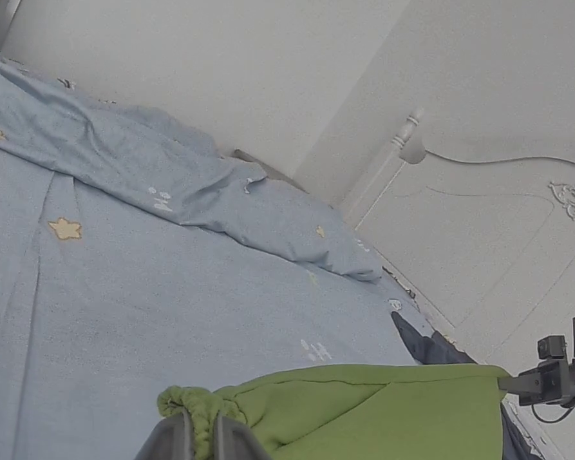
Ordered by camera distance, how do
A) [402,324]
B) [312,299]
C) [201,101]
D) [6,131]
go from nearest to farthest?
[6,131] < [312,299] < [402,324] < [201,101]

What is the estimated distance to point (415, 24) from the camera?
1539mm

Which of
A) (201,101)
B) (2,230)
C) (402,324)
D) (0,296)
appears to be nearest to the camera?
(0,296)

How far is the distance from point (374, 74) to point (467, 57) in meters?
0.500

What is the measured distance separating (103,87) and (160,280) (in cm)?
125.6

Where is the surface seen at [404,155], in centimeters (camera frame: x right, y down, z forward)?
(46.2, -28.9, 131.6)

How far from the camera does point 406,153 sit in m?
1.311

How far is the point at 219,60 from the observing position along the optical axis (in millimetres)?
1373

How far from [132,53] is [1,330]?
137.4cm

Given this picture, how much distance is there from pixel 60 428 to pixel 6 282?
4.29 inches

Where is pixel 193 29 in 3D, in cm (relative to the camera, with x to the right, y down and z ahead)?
(-35.6, -84.9, 125.2)

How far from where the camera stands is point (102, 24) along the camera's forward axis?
1.061 m

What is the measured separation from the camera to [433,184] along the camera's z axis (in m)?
1.187

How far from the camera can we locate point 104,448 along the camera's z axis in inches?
5.26

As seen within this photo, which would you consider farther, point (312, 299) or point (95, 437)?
point (312, 299)

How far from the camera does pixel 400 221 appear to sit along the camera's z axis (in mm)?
1236

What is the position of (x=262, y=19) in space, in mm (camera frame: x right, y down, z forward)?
(-72, -938, 1369)

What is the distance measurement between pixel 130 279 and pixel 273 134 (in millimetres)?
1523

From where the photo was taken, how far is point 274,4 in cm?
135.9

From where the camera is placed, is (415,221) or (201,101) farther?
(201,101)

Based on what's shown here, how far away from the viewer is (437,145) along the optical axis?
1232mm

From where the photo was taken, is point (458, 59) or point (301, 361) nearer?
point (301, 361)

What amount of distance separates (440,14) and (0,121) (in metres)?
1.806
